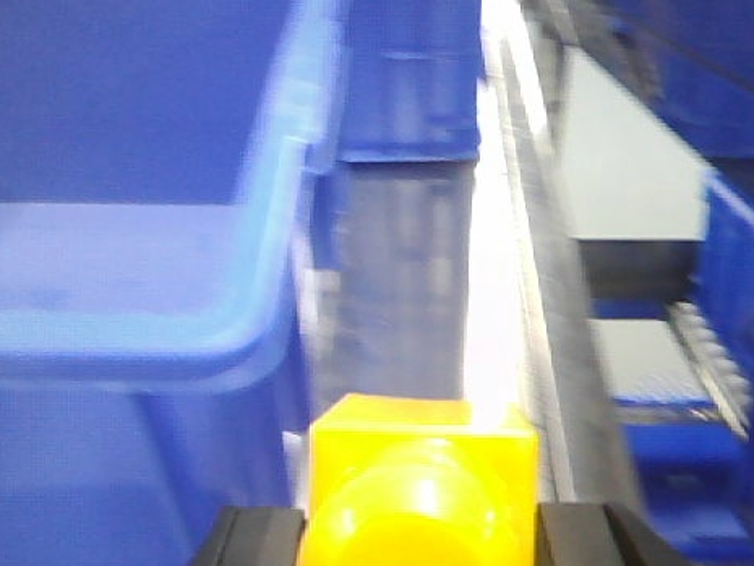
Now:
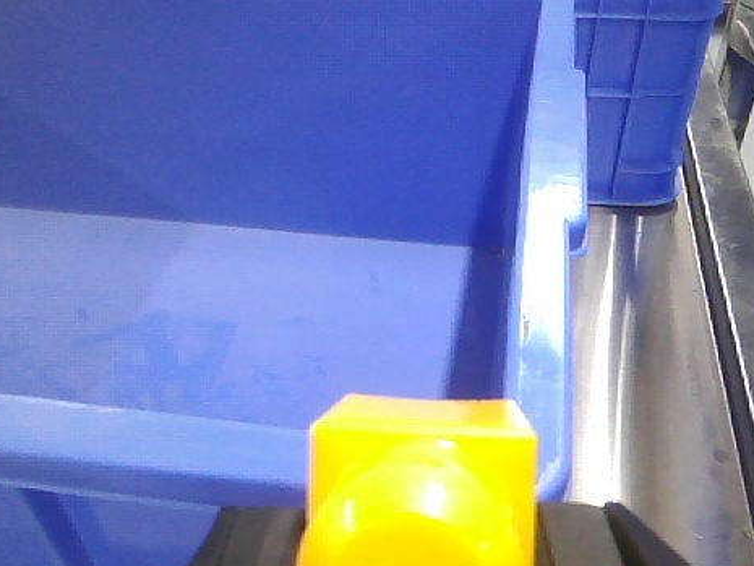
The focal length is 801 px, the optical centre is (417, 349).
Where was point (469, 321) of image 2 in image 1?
hidden
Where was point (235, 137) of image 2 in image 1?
[49, 113]
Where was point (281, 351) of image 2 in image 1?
[105, 310]
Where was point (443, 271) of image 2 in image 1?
hidden
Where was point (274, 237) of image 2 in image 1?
[102, 209]
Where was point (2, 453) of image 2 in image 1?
out of view
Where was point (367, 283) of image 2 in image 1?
[191, 243]
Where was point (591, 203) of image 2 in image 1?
[407, 160]
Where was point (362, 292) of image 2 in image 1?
[186, 252]
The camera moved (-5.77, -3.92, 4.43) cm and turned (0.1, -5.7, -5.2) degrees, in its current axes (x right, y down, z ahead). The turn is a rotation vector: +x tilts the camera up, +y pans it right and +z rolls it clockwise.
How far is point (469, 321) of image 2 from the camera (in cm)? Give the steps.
Match in image 1: hidden, so can't triangulate
Estimated depth ≈ 48.0 cm
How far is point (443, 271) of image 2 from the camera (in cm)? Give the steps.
Match in image 1: hidden, so can't triangulate
Estimated depth ≈ 51.6 cm
